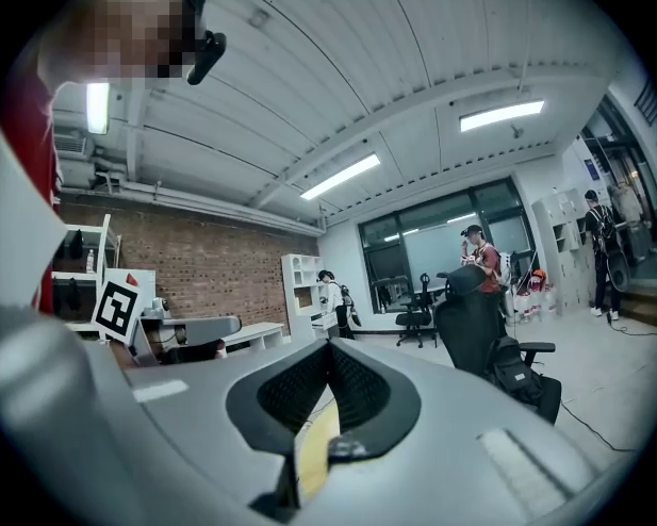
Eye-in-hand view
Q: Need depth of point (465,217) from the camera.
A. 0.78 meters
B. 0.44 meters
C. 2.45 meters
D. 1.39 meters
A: C. 2.45 meters
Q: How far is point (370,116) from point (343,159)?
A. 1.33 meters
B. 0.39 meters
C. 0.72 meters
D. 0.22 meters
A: C. 0.72 meters
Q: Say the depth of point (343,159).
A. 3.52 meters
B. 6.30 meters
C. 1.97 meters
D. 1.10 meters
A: C. 1.97 meters
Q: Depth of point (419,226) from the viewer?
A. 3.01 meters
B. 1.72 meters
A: A. 3.01 meters
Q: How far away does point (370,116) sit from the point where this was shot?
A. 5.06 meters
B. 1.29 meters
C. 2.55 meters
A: B. 1.29 meters
